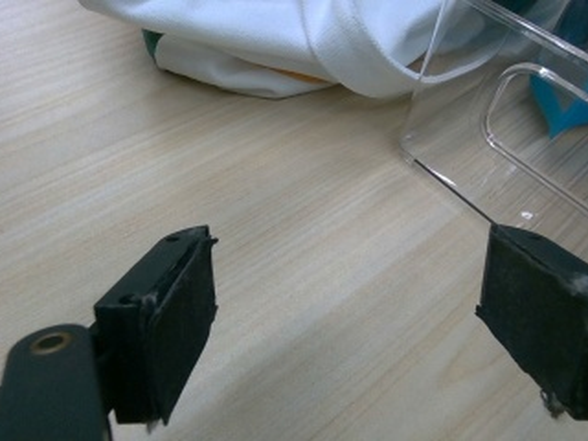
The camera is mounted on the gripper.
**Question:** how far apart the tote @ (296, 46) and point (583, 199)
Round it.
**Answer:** Roughly 15 centimetres.

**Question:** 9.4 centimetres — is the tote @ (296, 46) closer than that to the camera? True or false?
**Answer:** False.

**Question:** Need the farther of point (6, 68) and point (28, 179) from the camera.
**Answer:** Point (6, 68).

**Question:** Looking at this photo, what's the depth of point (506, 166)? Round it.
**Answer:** Roughly 19 centimetres.

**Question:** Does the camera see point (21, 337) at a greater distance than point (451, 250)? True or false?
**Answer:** False.

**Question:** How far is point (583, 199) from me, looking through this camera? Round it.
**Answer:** Roughly 18 centimetres.

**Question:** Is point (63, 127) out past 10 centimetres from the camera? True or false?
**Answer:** True.

